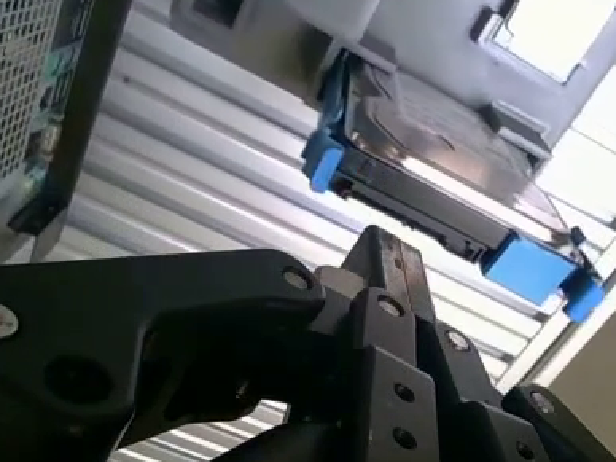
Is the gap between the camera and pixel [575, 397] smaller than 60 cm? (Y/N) N
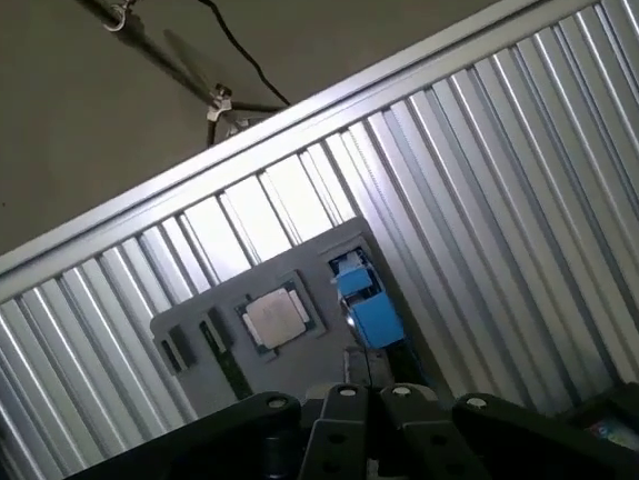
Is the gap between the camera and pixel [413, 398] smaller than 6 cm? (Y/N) N
